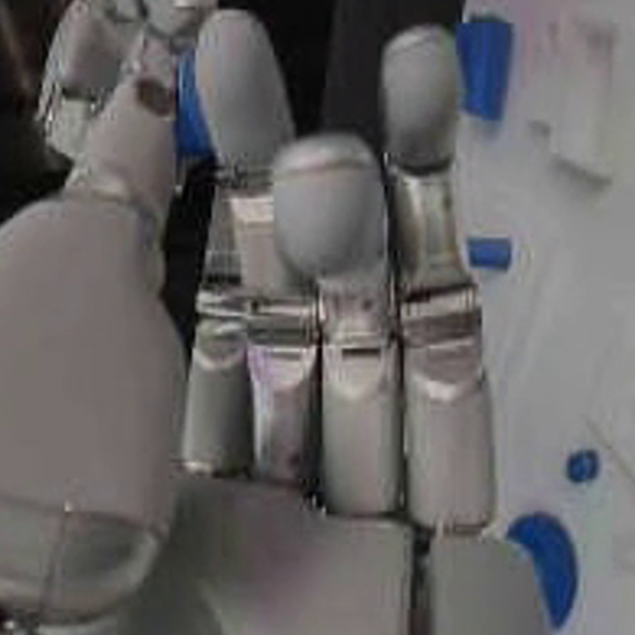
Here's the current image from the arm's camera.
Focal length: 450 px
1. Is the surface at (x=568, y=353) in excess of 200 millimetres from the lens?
Yes.
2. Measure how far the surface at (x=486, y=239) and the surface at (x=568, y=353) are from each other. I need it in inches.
Looks like 3.0 inches.
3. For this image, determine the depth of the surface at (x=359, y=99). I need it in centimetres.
I'd say 56.0 centimetres.
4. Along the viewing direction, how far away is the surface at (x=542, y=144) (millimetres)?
Close to 269 millimetres.
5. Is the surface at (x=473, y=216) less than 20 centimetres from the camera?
No.
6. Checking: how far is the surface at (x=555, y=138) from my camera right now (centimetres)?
23.5 centimetres or so.
